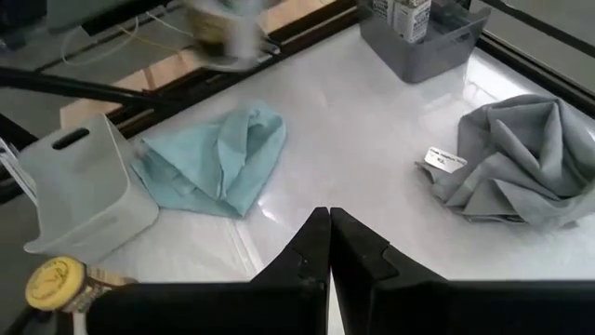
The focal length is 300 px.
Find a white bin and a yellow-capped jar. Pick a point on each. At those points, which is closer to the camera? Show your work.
White bin: at (87, 227), depth ~ 36.3 cm
Yellow-capped jar: at (67, 283), depth ~ 29.0 cm
Comparison: 29.0 < 36.3
Closer: yellow-capped jar
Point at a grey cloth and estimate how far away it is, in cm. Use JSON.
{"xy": [523, 182], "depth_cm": 32.1}
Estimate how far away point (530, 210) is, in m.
0.297
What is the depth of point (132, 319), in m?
0.035
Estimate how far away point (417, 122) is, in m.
0.452
